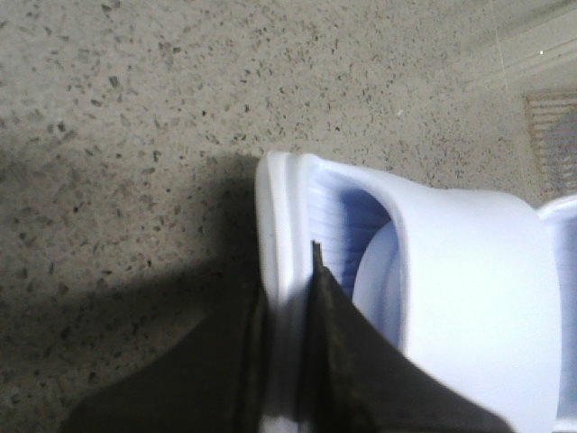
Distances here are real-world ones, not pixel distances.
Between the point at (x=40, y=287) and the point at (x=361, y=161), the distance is 5.4 inches.
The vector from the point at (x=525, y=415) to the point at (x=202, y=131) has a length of 6.2 inches.
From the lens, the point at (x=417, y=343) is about 5.5 inches away.
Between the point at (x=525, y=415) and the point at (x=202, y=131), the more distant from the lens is the point at (x=525, y=415).
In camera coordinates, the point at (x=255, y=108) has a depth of 6.4 inches.
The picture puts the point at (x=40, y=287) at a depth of 4.1 inches.
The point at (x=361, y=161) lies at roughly 7.9 inches from the camera.
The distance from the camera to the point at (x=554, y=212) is 8.6 inches.
